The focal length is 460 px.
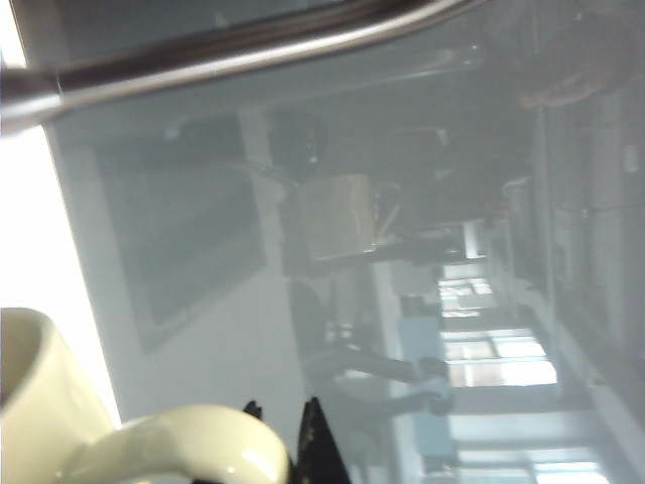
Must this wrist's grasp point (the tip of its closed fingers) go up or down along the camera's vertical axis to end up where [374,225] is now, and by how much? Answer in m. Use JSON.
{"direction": "up", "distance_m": 0.048}

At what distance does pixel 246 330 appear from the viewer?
1.176 ft

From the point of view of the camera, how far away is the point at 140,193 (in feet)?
1.13

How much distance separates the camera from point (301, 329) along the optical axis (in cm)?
35.0

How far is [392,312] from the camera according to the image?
13.07 inches

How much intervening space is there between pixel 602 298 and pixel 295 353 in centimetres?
21.7

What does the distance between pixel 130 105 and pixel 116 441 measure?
0.30 metres

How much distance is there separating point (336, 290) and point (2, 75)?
0.791ft

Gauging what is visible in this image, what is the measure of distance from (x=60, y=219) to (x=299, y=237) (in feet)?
0.61

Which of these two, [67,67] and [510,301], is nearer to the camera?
[67,67]

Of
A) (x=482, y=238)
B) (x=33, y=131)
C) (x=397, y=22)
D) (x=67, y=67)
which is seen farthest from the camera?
(x=33, y=131)

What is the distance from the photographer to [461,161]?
295 mm

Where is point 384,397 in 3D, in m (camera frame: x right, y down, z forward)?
(0.043, 0.121, 0.354)

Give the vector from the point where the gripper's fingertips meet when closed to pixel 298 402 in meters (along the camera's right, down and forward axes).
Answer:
(-0.015, 0.092, 0.271)

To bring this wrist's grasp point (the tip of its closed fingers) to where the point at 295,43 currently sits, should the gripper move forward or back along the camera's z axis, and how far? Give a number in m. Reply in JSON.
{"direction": "forward", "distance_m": 0.133}

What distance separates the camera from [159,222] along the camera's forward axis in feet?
1.14

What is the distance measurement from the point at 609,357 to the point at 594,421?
0.164ft

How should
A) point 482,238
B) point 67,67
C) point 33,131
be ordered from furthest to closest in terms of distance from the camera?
point 33,131, point 482,238, point 67,67

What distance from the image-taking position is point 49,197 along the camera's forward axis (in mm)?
344

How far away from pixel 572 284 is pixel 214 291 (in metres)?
0.25

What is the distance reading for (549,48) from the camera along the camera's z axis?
0.27 meters

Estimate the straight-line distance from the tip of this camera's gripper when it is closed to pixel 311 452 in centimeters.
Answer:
1.6

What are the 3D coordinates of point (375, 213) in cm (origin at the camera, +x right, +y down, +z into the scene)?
(3.2, -1.9, 31.4)

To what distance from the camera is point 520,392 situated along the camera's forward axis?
0.33 m

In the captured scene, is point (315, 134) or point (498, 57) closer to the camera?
point (498, 57)

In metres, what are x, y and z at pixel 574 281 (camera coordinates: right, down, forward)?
(0.160, 0.027, 0.300)

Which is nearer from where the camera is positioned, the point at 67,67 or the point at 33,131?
the point at 67,67
